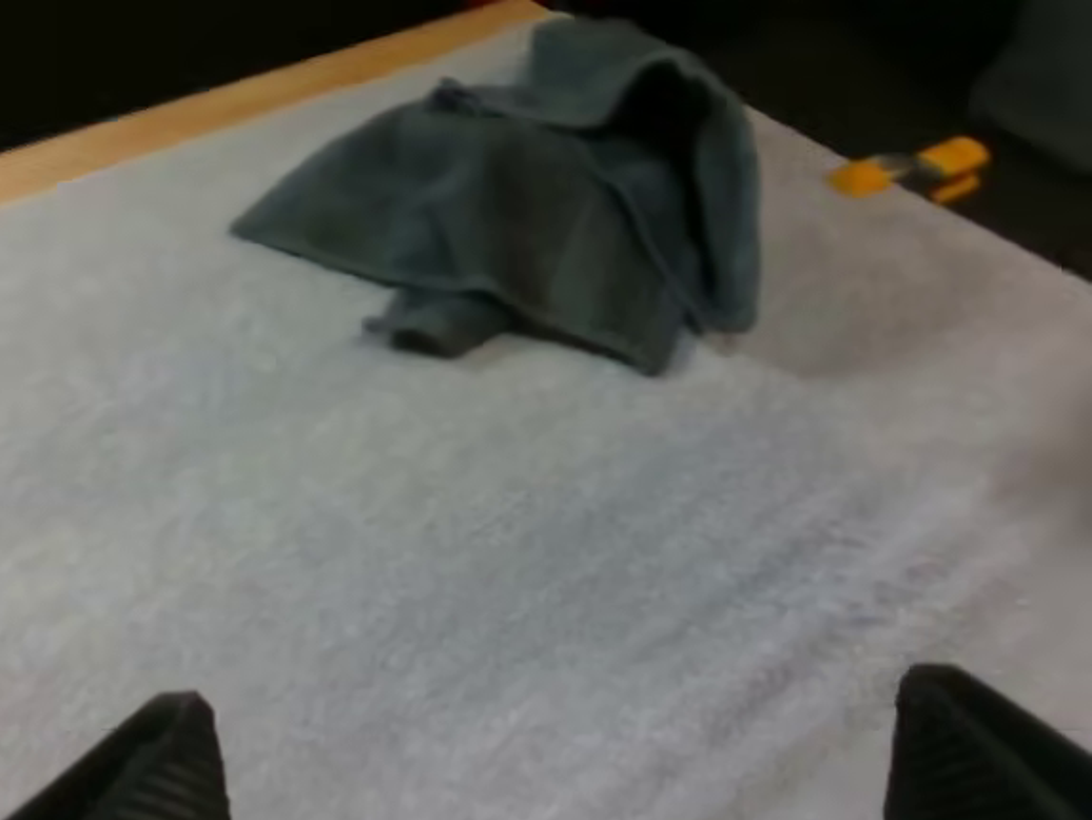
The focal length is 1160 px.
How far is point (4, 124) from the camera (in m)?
0.72
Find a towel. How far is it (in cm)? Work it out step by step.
Position in the image: (541, 191)
Opposite edges: (295, 169), (757, 208)
Size in the image = √((757 − 295)² + (208 − 169)²) = 464 px
Real size ≈ 26.3 cm
Depth = focal length × real size / size in the image = 1160 × 26.3 / 464 = 65.8 cm
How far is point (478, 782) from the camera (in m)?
0.41
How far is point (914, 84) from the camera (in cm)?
92.9
